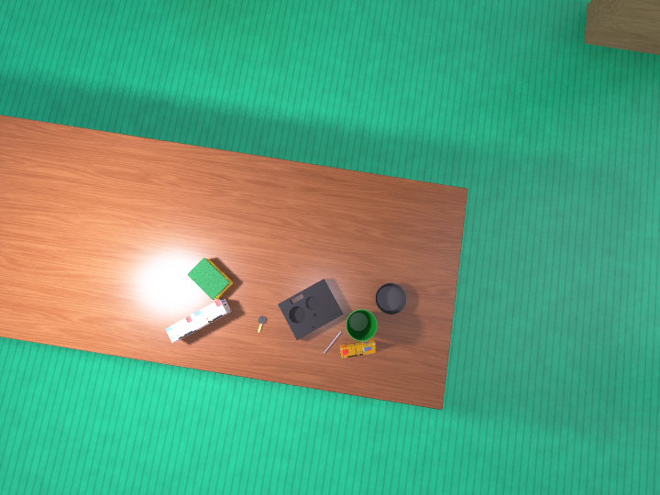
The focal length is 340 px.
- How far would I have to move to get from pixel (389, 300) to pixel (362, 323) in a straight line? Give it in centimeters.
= 10.2
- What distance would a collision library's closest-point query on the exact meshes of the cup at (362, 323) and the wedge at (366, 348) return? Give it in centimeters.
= 2.1
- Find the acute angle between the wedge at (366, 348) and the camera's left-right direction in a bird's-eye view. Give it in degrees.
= 9
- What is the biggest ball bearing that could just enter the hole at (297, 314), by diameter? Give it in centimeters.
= 4.8
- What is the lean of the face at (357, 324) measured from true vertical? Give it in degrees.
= 89
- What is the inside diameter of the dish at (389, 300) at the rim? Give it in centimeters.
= 8.7
